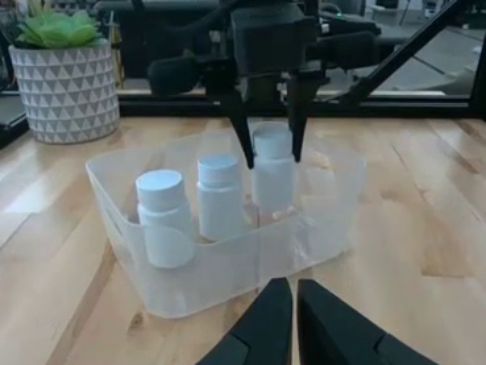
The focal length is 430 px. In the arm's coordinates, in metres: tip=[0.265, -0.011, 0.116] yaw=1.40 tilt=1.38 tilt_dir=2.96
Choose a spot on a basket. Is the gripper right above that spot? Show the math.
Basket: at (225, 266)
Going straight down, the gripper lands: below the picture
Error right in the picture ≈ -0.030 m
Error up in the picture ≈ 0.160 m
Picture right, in the arm's axes = (cos(yaw), sin(yaw)) = (cos(1.40), sin(1.40)) = (0.170, 0.985)
Picture up, in the arm's axes = (-sin(yaw), cos(yaw)) = (-0.985, 0.170)
Move = error right × picture right + error up × picture up = -0.030 × (0.170, 0.985) + 0.160 × (-0.985, 0.170) = (-0.163, -0.002) m
Goal = tip + move = (0.265, -0.011) + (-0.163, -0.002) = (0.102, -0.013) m
Length of the move = √((-0.163)² + (-0.002)²) = 0.163 m
Lined up (within 0.02 m)? 0.163 ≥ 0.02, so no
